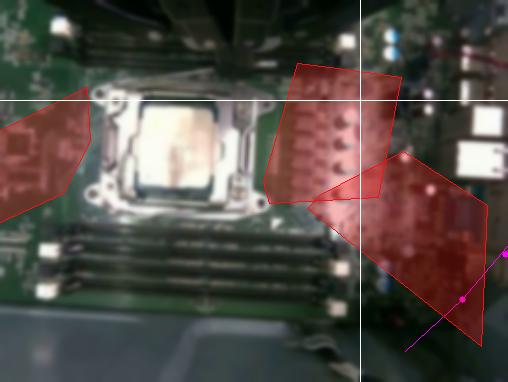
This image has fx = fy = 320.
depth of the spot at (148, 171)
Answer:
about 17.0 cm
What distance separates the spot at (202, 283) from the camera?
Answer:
about 17.5 cm
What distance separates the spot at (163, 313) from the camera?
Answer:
about 17.5 cm
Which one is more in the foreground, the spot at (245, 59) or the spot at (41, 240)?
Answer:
the spot at (245, 59)
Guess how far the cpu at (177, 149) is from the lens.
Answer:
about 16.9 cm
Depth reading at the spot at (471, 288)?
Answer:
about 16.6 cm
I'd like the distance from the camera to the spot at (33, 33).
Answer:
about 18.0 cm
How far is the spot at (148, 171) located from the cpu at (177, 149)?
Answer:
about 2.0 cm
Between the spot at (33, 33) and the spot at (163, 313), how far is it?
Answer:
about 17.7 cm
